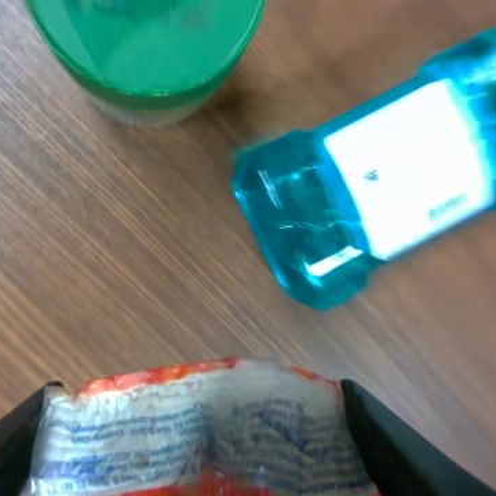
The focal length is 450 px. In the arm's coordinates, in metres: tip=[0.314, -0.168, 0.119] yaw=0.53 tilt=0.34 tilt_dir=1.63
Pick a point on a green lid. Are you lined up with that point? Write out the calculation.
Green lid: at (149, 53)
Where the gripper would land: (199, 406)
Error right in the image ≈ -0.008 m
Error up in the image ≈ 0.083 m
Image right, in the arm's axes = (cos(yaw), sin(yaw)) = (cos(0.53), sin(0.53)) = (0.863, 0.506)
Image up, in the arm's axes = (-sin(yaw), cos(yaw)) = (-0.506, 0.863)
Move = error right × image right + error up × image up = -0.008 × (0.863, 0.506) + 0.083 × (-0.506, 0.863) = (-0.049, 0.068) m
Goal = tip + move = (0.314, -0.168) + (-0.049, 0.068) = (0.265, -0.100) m
Distance to move = √((-0.049)² + 0.068²) = 0.084 m
Lined up (within 0.02 m)? 0.084 ≥ 0.02, so no
